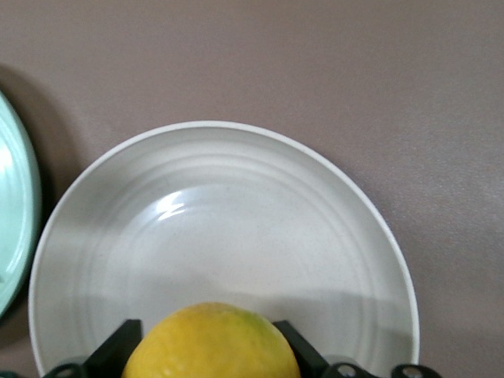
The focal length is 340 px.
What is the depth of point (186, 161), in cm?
18.4
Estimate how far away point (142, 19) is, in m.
0.201
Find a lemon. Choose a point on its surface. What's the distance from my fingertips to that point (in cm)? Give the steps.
Where the fingertips would meet: at (209, 327), depth: about 16.4 cm
Lemon: at (214, 358), depth: about 10.4 cm
Ahead = object depth - fingertip depth = 10.4 - 16.4 = -6.0 cm
Right of the fingertips: about 0.6 cm
Down from the fingertips: about -1.2 cm
Straight-line distance = sqrt(ahead^2 + right^2 + down^2) = sqrt((-6.0)^2 + 0.6^2 + (-1.2)^2) = 6.1 cm
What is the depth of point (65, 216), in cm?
18.5
